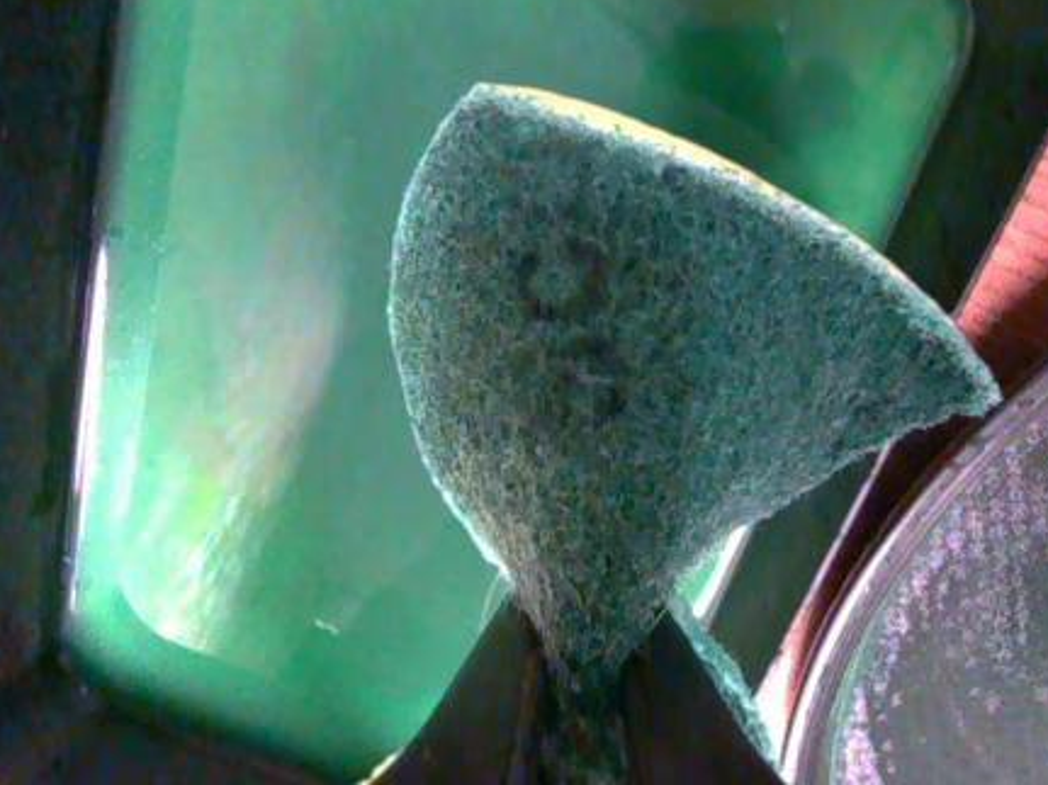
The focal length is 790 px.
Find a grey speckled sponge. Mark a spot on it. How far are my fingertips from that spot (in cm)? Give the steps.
Where the fingertips would meet: pixel (574, 628), depth: about 9.5 cm
Grey speckled sponge: pixel (665, 346), depth: about 7.6 cm
Forward = object depth - fingertip depth = 7.6 - 9.5 = -1.9 cm
Right of the fingertips: about 0.9 cm
Down from the fingertips: about -3.4 cm
Distance = sqrt(forward^2 + right^2 + down^2) = sqrt((-1.9)^2 + 0.9^2 + (-3.4)^2) = 4.0 cm
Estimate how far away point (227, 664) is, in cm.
23.7
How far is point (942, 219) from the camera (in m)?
0.153
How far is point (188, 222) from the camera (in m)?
0.191
